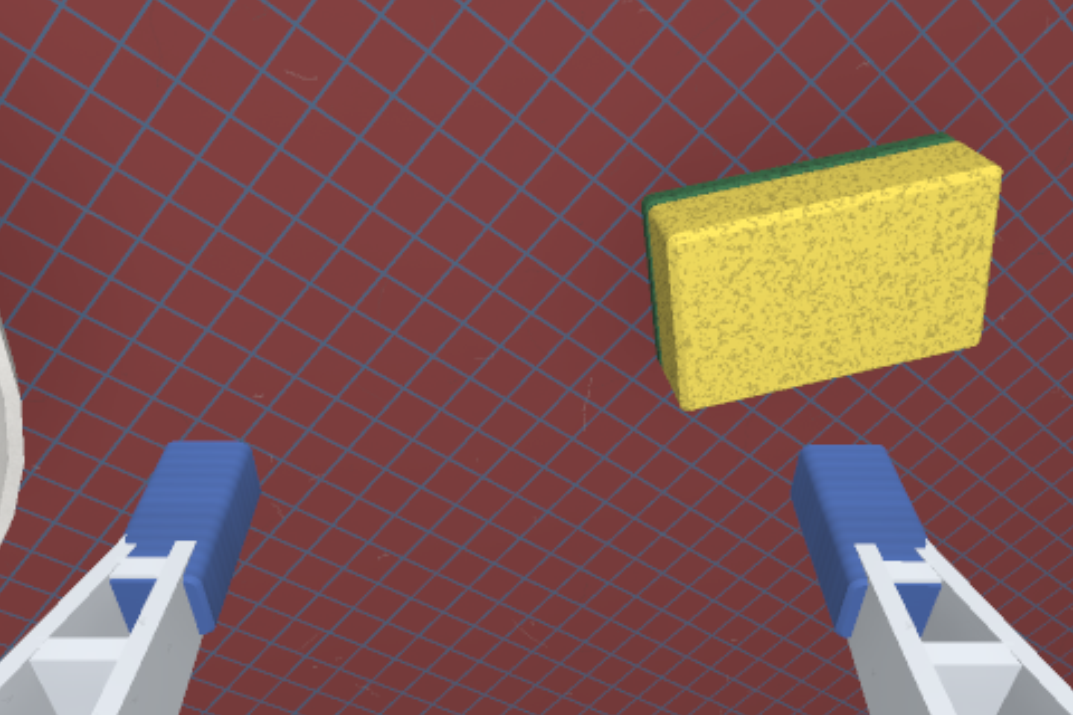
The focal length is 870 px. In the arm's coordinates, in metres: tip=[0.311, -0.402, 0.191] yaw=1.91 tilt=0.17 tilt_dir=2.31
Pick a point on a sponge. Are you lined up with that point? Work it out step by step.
Sponge: pixel (819, 267)
Where the gripper would land: (448, 119)
Offset right in the picture: about 0.094 m
Offset up in the picture: about -0.035 m
Picture right, in the arm's axes = (cos(yaw), sin(yaw)) = (cos(1.91), sin(1.91)) = (-0.333, 0.943)
Picture up, in the arm's axes = (-sin(yaw), cos(yaw)) = (-0.943, -0.333)
Move = offset right * picture right + offset up * picture up = 0.094 * (-0.333, 0.943) + (-0.035) * (-0.943, -0.333) = (0.002, 0.100) m
Target = tip + move = (0.311, -0.402) + (0.002, 0.100) = (0.313, -0.302) m
Distance to move = sqrt(0.002^2 + 0.100^2) = 0.100 m
Lined up (within 0.02 m)? 0.100 >= 0.02, so no
